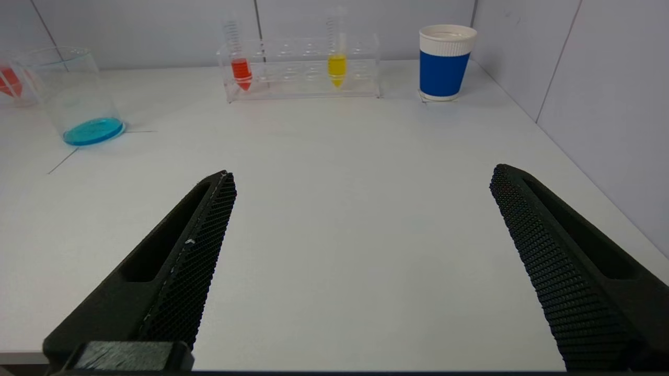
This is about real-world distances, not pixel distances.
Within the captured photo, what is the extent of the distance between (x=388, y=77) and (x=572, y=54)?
28.2 cm

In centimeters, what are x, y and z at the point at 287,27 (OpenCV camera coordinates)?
(-9.3, -30.9, 63.3)

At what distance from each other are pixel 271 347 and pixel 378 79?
1.486ft

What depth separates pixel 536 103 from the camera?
0.44m

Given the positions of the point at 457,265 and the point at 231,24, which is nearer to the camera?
the point at 457,265

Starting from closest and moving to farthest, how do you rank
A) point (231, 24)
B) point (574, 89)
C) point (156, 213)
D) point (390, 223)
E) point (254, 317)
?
1. point (254, 317)
2. point (390, 223)
3. point (156, 213)
4. point (574, 89)
5. point (231, 24)

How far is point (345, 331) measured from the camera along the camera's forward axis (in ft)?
0.74

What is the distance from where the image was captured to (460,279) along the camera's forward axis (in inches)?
10.00

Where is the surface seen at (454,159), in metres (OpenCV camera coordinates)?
(0.132, -0.037, 0.381)

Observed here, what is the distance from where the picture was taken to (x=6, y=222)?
32.4 centimetres

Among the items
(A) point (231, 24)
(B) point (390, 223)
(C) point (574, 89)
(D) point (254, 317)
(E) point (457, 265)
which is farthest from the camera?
(A) point (231, 24)

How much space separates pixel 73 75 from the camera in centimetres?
39.3

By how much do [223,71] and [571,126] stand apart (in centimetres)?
46.7

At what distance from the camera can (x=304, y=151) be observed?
1.332 feet

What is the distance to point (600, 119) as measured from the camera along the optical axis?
329 millimetres

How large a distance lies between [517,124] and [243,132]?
1.169ft

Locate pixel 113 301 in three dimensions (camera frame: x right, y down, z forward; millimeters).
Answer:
(-47, 23, 71)

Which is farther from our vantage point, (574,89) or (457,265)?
(574,89)

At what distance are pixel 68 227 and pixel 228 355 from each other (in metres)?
0.22

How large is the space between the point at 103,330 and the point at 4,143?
1.826ft

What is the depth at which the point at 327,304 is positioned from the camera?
0.24 m

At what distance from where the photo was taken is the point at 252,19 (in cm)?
62.4

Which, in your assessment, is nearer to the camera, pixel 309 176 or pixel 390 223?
pixel 390 223
